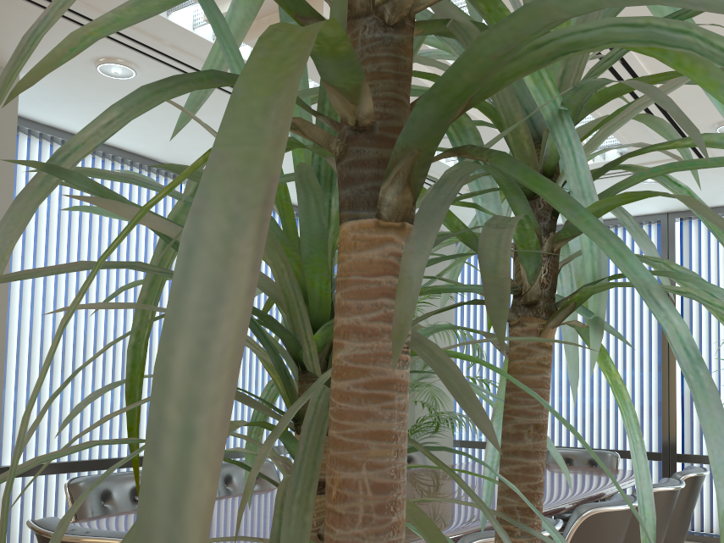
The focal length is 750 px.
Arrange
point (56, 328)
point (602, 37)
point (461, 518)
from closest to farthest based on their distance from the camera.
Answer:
point (602, 37) < point (461, 518) < point (56, 328)

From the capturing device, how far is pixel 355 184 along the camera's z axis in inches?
17.7

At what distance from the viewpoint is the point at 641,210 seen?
7.02m

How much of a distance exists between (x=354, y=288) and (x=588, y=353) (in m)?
7.39

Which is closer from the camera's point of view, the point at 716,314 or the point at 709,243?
the point at 716,314

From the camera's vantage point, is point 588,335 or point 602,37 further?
point 588,335

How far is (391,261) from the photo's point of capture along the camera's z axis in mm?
438

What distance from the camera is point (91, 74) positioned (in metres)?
4.34

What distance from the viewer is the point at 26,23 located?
12.4 ft

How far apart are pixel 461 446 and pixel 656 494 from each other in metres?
4.46

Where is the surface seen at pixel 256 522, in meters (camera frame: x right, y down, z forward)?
(-0.44, 1.04, 3.04)

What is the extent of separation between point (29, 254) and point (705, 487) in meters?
5.94

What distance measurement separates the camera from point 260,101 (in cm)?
26

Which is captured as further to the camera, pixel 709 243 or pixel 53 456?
pixel 709 243

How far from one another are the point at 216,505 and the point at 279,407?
3.53 meters

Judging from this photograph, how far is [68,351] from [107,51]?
2207 millimetres

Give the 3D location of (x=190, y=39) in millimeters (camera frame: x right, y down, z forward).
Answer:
(-853, -1152, 3881)

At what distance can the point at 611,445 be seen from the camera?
7.14m

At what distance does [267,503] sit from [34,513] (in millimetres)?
2315

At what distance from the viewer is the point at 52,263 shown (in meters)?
5.23

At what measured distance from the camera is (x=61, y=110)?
4906mm

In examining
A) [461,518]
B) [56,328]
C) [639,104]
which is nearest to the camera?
[639,104]

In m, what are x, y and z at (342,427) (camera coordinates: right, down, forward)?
(-0.01, 0.09, 0.43)
